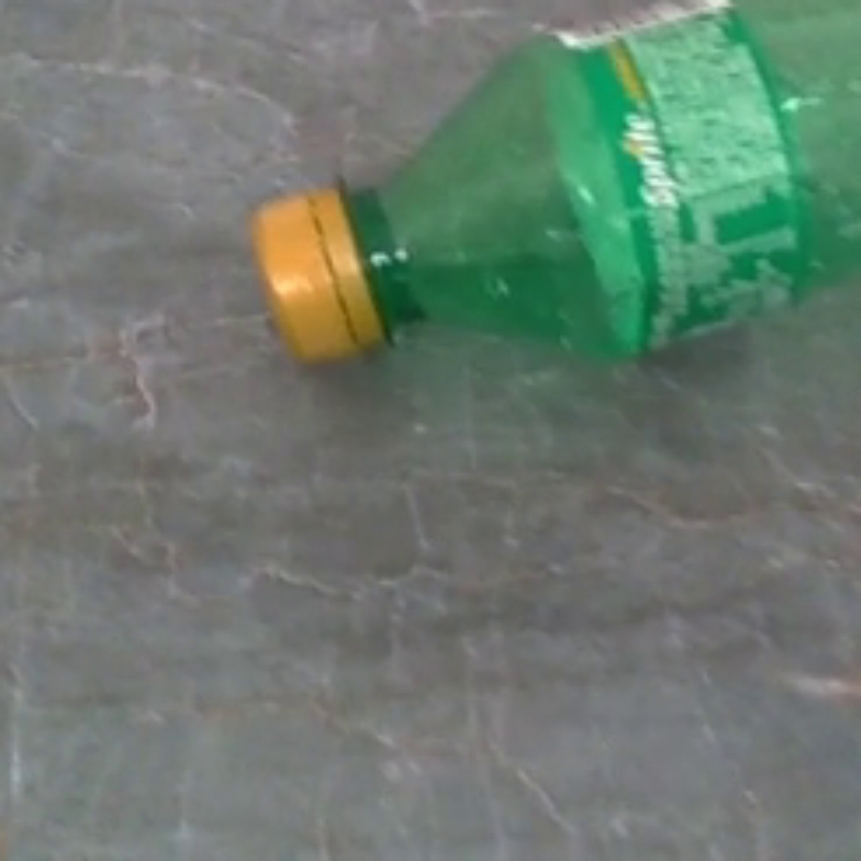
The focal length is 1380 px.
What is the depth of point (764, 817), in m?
0.23
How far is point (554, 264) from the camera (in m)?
0.24
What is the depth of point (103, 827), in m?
0.22
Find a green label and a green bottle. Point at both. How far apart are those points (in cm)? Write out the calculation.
Green label: pixel (701, 243), depth ≈ 23.4 cm
Green bottle: pixel (656, 180), depth ≈ 23.0 cm
Difference in the image plane ≈ 1.3 cm
Depth difference = 23.4 − 23.0 = 0.4 cm
Total distance = √(difference in the image plane² + depth difference²) = √(1.3² + 0.4²) = 1.4 cm
